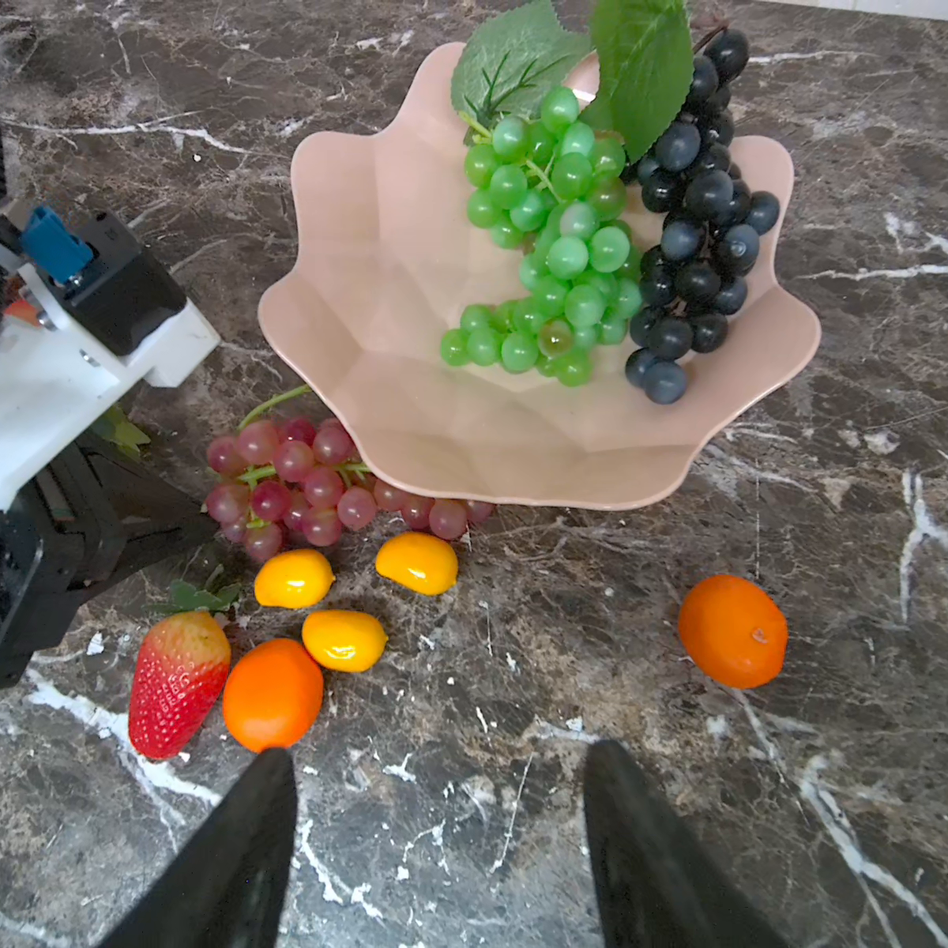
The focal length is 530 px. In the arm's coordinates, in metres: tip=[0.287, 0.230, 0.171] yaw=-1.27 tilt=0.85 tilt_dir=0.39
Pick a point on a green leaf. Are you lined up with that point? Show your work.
Green leaf: at (639, 107)
Where the gripper would land if lowered vertically: (471, 725)
Error right in the picture: about 0.085 m
Error up in the picture: about 0.238 m
Picture right, in the arm's axes = (cos(yaw), sin(yaw)) = (cos(-1.27), sin(-1.27)) = (0.296, -0.955)
Picture up, in the arm's axes = (-sin(yaw), cos(yaw)) = (0.955, 0.296)
Move = error right * picture right + error up * picture up = 0.085 * (0.296, -0.955) + 0.238 * (0.955, 0.296) = (0.252, -0.011) m
Target = tip + move = (0.287, 0.230) + (0.252, -0.011) = (0.539, 0.219) m
Length of the move = sqrt(0.252^2 + (-0.011)^2) = 0.252 m
Lined up (within 0.02 m)? 0.252 >= 0.02, so no
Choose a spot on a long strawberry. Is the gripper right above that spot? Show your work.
Long strawberry: at (186, 649)
Where the gripper would land if lowered vertically: (471, 725)
Error right in the picture: about -0.123 m
Error up in the picture: about 0.031 m
Picture right, in the arm's axes = (cos(yaw), sin(yaw)) = (cos(-1.27), sin(-1.27)) = (0.296, -0.955)
Picture up, in the arm's axes = (-sin(yaw), cos(yaw)) = (0.955, 0.296)
Move = error right * picture right + error up * picture up = -0.123 * (0.296, -0.955) + 0.031 * (0.955, 0.296) = (-0.007, 0.127) m
Target = tip + move = (0.287, 0.230) + (-0.007, 0.127) = (0.280, 0.357) m
Length of the move = sqrt((-0.007)^2 + 0.127^2) = 0.127 m
Lined up (within 0.02 m)? 0.127 >= 0.02, so no
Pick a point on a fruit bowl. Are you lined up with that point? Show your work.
Fruit bowl: at (470, 432)
Where the gripper would land if lowered vertically: (471, 725)
Error right in the picture: about 0.004 m
Error up in the picture: about 0.124 m
Picture right, in the arm's axes = (cos(yaw), sin(yaw)) = (cos(-1.27), sin(-1.27)) = (0.296, -0.955)
Picture up, in the arm's axes = (-sin(yaw), cos(yaw)) = (0.955, 0.296)
Move = error right * picture right + error up * picture up = 0.004 * (0.296, -0.955) + 0.124 * (0.955, 0.296) = (0.120, 0.033) m
Target = tip + move = (0.287, 0.230) + (0.120, 0.033) = (0.407, 0.263) m
Length of the move = sqrt(0.120^2 + 0.033^2) = 0.124 m
Lined up (within 0.02 m)? 0.124 >= 0.02, so no
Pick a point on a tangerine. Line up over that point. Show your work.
Tangerine: at (734, 626)
Where the gripper would land if lowered vertically: (471, 725)
Error right in the picture: about 0.111 m
Error up in the picture: about 0.036 m
Picture right, in the arm's axes = (cos(yaw), sin(yaw)) = (cos(-1.27), sin(-1.27)) = (0.296, -0.955)
Picture up, in the arm's axes = (-sin(yaw), cos(yaw)) = (0.955, 0.296)
Move = error right * picture right + error up * picture up = 0.111 * (0.296, -0.955) + 0.036 * (0.955, 0.296) = (0.067, -0.095) m
Target = tip + move = (0.287, 0.230) + (0.067, -0.095) = (0.354, 0.135) m
Length of the move = sqrt(0.067^2 + (-0.095)^2) = 0.116 m
Lined up to begin with (within 0.02 m)? 0.116 >= 0.02, so no
